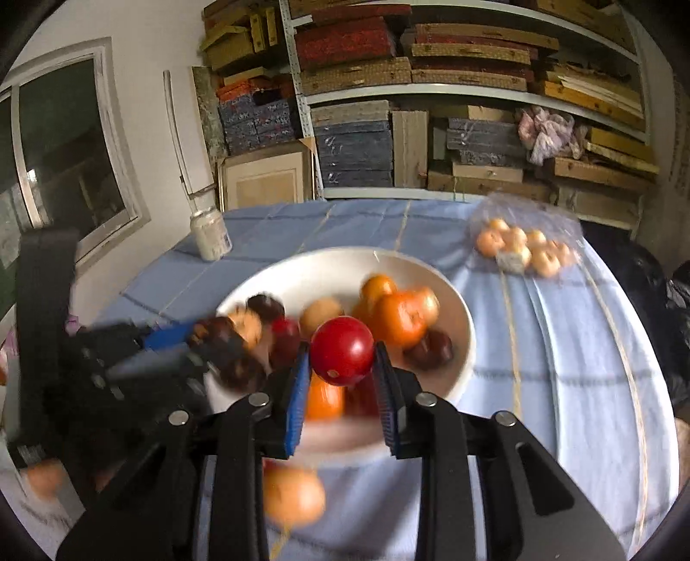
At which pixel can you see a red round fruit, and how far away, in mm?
(342, 350), 109 mm

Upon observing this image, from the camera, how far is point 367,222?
0.479 m

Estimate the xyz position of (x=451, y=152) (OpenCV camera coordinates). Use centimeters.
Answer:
(52.2, -62.6, 106.8)

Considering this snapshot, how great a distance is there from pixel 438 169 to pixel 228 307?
1.226 meters

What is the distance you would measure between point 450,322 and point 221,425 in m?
0.216

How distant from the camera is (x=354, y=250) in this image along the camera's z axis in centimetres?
33.4

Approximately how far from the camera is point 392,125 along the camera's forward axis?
1098 millimetres

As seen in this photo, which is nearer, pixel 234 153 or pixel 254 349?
pixel 254 349

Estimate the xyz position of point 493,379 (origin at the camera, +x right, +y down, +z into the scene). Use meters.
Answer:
(0.136, 0.085, 0.198)

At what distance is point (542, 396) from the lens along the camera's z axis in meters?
0.167

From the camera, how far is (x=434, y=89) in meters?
0.879

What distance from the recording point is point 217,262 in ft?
1.461

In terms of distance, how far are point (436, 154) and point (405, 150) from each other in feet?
0.566

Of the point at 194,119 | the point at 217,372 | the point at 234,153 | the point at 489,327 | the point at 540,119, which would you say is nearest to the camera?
the point at 217,372

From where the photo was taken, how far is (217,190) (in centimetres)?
148.7

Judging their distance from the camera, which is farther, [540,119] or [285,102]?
[285,102]

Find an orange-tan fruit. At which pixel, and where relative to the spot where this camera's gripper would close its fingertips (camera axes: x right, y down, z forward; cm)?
(294,496), offset (-2.9, 9.2, -0.9)

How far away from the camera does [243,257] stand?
44.7 centimetres

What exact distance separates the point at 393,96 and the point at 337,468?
139.8 centimetres
